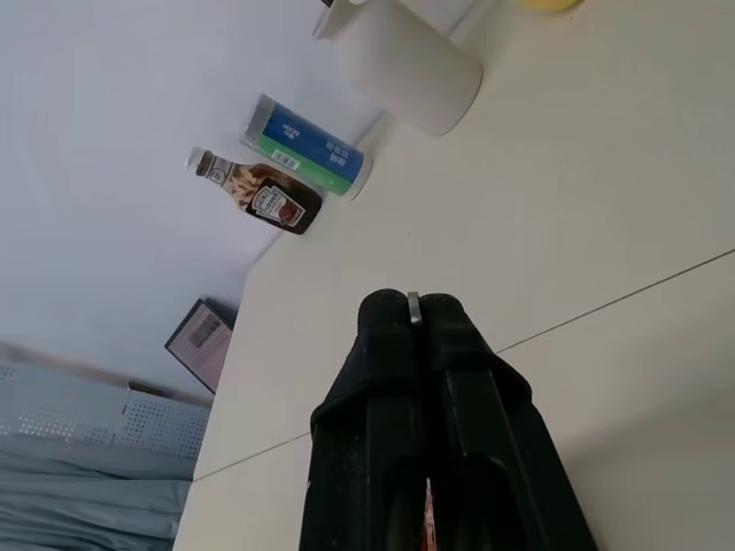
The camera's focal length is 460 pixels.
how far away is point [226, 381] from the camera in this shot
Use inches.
30.1 inches.
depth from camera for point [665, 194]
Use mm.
216 millimeters.
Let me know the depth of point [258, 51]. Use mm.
576 millimeters.
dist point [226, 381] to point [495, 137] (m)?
0.599 meters.
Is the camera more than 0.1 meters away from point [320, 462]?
No.
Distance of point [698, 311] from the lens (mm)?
182 millimeters.
